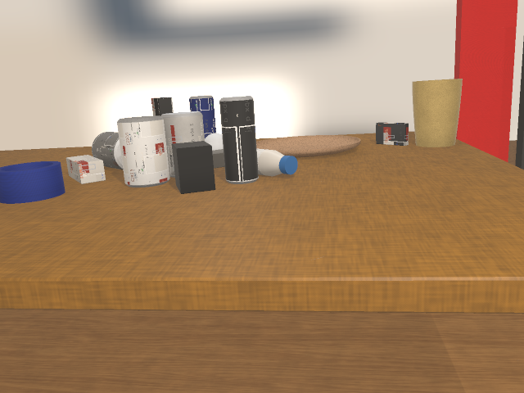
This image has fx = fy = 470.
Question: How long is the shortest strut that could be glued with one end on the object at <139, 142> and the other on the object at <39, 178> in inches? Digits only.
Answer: 3.7

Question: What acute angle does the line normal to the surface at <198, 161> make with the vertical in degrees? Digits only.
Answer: 90

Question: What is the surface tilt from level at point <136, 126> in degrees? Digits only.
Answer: 90

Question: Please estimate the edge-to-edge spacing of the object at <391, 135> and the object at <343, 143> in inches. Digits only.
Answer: 2.3

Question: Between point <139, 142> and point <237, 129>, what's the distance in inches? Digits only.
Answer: 6.3

